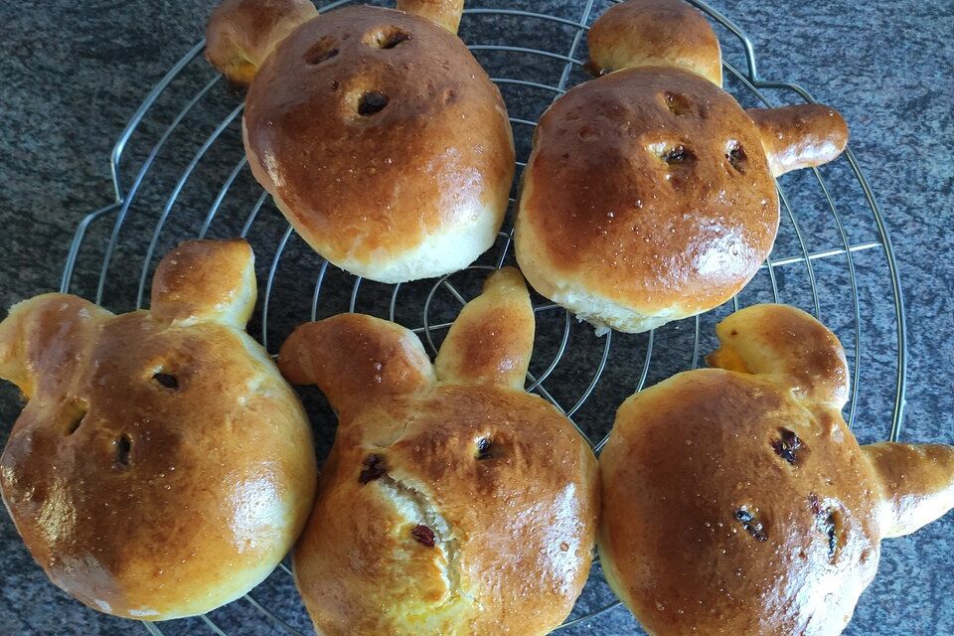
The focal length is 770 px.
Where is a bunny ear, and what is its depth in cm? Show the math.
Pixel: (356, 360)
Edge pixels: (278, 354), (433, 370)
Size in pixels = √((433 - 278)² + (370 - 354)²) = 156 px
Real size ≈ 5.5 cm
Distance from the camera = focal length × real size / size in pixels = 770 × 5.5 / 156 = 27.1 cm
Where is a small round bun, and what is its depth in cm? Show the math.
Pixel: (383, 144)
Edge pixels: (291, 35), (474, 257)
Size in pixels = √((474 - 291)² + (257 - 35)²) = 288 px
Real size ≈ 10.0 cm
Distance from the camera = focal length × real size / size in pixels = 770 × 10.0 / 288 = 26.7 cm
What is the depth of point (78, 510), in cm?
24.0
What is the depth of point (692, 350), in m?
0.334
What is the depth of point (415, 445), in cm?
24.8
